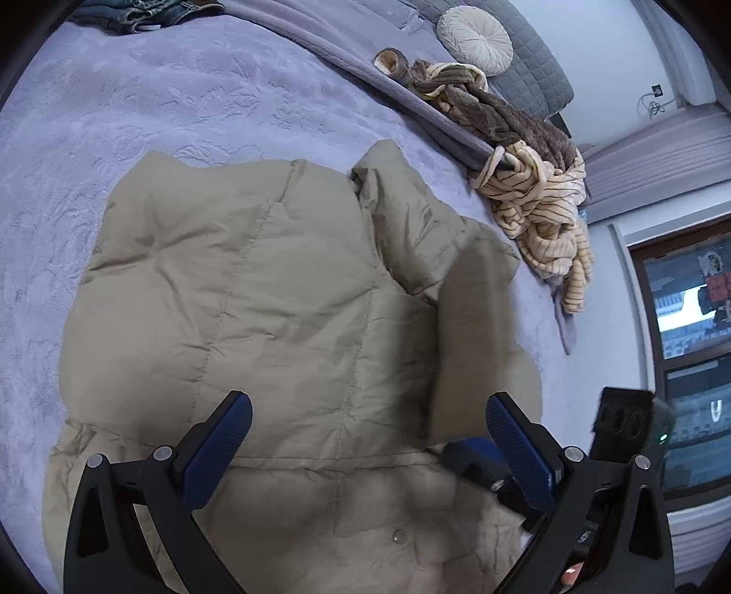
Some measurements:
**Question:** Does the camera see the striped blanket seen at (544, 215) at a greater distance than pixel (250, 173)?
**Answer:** Yep

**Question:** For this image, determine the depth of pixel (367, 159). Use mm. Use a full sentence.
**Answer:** The range from the camera to pixel (367, 159) is 236 millimeters.

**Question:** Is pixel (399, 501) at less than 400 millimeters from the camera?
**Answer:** Yep

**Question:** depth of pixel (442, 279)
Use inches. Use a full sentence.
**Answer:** From the lens, pixel (442, 279) is about 10.7 inches away.

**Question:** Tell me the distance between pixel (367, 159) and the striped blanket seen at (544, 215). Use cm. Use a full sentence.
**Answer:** The vector from pixel (367, 159) to the striped blanket seen at (544, 215) has a length of 45.3 centimeters.

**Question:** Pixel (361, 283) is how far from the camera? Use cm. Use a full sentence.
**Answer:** The distance between the lens and pixel (361, 283) is 20.9 centimeters.

